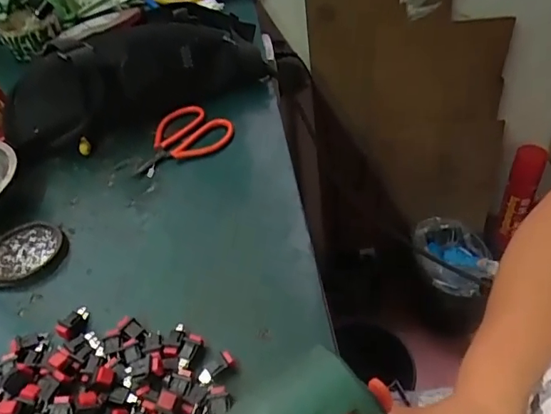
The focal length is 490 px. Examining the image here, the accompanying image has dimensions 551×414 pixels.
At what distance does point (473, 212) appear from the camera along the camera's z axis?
1031 mm

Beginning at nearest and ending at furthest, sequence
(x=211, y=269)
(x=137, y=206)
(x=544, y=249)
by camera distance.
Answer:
(x=544, y=249), (x=211, y=269), (x=137, y=206)

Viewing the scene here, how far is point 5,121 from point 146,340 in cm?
30.1

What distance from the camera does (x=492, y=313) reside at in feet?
0.970

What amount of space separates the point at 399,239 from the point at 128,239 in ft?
2.415

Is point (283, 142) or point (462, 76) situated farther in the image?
point (462, 76)

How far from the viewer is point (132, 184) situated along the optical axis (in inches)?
19.36

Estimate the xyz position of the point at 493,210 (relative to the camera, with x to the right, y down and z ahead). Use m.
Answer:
(0.461, 0.008, 1.039)

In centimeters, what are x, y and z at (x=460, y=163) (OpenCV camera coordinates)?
(35.2, -8.3, 93.5)

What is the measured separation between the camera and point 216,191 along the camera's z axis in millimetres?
461

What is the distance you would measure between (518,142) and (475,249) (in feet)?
0.727

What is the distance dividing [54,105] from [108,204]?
0.408ft

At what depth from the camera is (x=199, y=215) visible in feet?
1.461

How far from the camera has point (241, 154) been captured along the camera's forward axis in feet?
1.616

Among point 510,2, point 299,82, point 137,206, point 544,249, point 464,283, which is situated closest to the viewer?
point 544,249

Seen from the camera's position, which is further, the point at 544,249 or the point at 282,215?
the point at 282,215

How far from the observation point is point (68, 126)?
51.1 cm

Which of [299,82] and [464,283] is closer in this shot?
[299,82]

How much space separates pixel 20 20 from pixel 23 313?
46.2 cm

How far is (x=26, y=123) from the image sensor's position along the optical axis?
50.6 cm

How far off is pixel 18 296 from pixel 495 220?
94.4cm

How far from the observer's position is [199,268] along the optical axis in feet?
1.338

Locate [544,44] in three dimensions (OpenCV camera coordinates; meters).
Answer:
(0.417, -0.252, 0.759)
